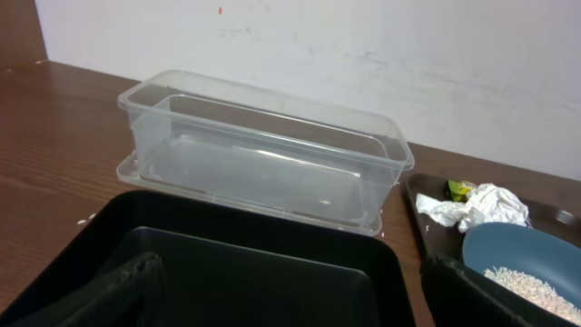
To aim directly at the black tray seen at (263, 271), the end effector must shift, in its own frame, down.
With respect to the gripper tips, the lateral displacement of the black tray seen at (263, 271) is 2.7 cm left.
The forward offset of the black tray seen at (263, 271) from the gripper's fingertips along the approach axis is 13.6 cm.
